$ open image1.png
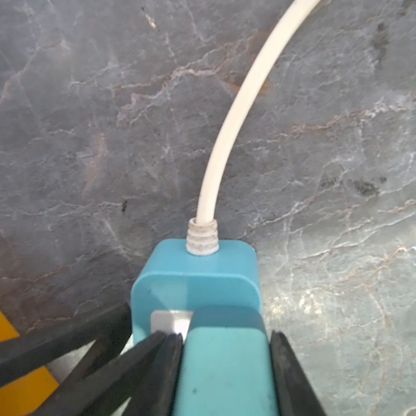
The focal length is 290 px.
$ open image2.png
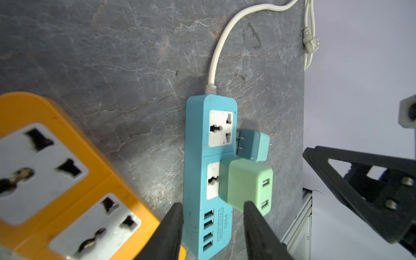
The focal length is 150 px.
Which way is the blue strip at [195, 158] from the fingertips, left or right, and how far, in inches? 0.5 inches left
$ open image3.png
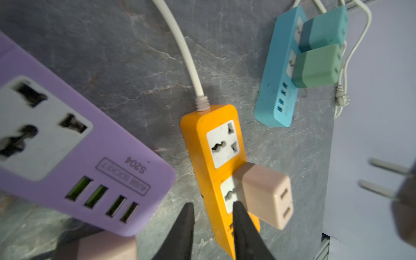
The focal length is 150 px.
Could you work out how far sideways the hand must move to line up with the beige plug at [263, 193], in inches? 1.8 inches right
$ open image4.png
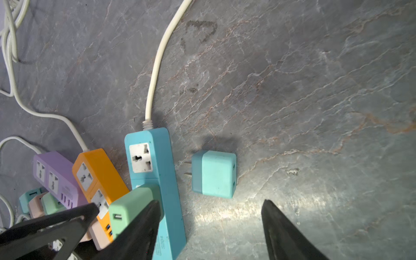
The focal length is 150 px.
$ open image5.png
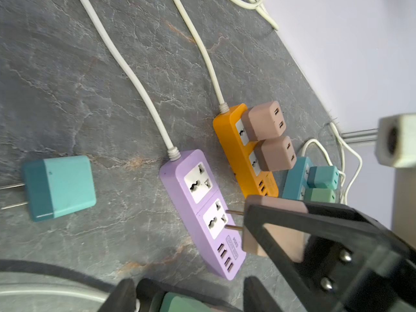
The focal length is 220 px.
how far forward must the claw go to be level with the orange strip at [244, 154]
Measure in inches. ~8.6 inches
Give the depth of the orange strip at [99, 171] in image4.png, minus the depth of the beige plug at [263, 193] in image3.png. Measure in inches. 4.3 inches
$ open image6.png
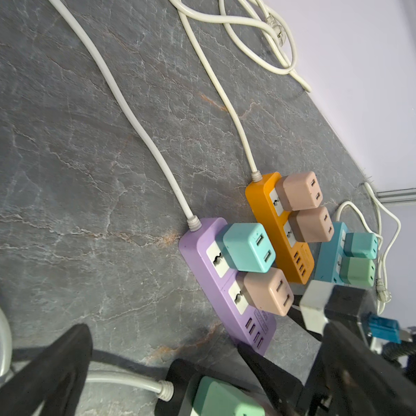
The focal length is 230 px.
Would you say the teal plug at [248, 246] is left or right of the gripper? Right
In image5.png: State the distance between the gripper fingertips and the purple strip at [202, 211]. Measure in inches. ~6.2 inches
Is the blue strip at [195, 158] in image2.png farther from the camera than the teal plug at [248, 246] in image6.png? No
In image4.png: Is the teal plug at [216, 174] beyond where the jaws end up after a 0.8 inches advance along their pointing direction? Yes
